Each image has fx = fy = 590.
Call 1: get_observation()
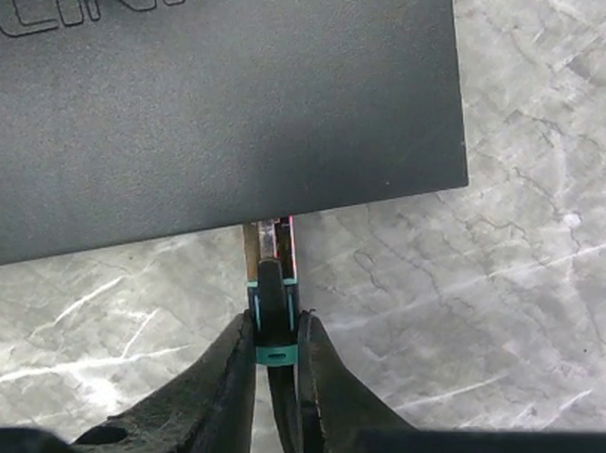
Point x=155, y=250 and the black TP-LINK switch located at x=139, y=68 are 1.9 inches apart.
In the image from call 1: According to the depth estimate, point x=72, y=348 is 6.2 inches from the camera.
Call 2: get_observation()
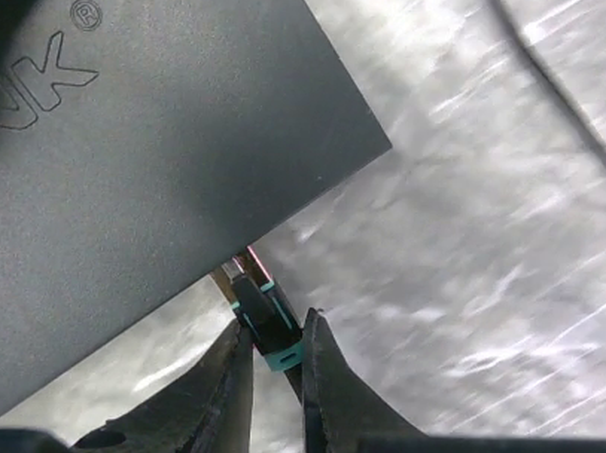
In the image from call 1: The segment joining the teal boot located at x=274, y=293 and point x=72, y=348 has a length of 2.5 inches.
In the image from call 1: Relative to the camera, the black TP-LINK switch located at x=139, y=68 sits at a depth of 4.7 inches.
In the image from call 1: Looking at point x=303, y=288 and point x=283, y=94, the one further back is point x=303, y=288.
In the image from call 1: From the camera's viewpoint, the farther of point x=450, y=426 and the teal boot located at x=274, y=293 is point x=450, y=426.
